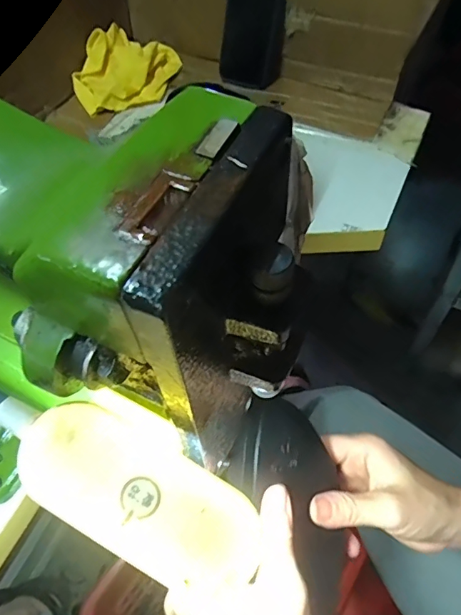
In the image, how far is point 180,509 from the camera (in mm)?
145

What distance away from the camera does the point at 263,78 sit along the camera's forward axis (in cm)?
75.0

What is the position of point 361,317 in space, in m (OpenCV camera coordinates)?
(0.351, 0.028, 1.270)

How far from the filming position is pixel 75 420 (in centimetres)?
14.9

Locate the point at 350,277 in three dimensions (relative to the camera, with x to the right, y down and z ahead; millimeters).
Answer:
(330, -81, 1298)

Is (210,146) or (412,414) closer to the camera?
(210,146)

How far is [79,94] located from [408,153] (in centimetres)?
49.6

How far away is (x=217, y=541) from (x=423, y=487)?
234mm

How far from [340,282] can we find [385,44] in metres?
0.696

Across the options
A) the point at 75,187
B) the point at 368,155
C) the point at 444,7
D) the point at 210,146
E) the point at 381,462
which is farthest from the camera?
the point at 444,7

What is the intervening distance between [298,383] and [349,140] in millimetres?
590

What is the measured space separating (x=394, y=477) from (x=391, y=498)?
20 millimetres

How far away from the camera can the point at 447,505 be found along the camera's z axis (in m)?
0.320

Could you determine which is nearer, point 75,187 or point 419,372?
point 75,187

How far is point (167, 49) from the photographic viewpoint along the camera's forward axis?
30.53 inches

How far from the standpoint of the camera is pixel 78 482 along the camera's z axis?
144 millimetres

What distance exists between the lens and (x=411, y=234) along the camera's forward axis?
1.334m

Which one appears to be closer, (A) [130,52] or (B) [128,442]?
(B) [128,442]

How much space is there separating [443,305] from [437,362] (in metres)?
0.226

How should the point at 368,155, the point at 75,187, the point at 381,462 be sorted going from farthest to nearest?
the point at 368,155 → the point at 381,462 → the point at 75,187

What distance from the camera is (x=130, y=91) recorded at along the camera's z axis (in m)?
0.733

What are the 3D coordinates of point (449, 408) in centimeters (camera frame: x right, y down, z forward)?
(54.1, 25.0, 117.0)

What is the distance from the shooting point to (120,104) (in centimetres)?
72.7
